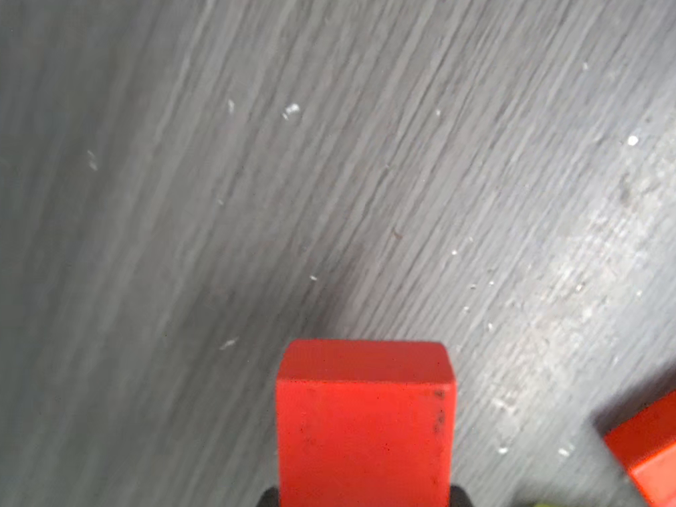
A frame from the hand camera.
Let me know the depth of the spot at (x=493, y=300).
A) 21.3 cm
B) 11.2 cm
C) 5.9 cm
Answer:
B)
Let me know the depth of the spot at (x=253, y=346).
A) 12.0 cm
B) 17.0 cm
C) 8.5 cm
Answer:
A)
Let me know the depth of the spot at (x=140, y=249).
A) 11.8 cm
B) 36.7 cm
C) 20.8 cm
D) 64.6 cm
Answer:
A)
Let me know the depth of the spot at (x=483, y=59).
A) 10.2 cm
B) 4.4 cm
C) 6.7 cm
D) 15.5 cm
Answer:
A)
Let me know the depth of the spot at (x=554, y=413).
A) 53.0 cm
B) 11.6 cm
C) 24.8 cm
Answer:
B)
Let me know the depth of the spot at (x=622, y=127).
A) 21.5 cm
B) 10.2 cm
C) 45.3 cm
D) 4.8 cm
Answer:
B)
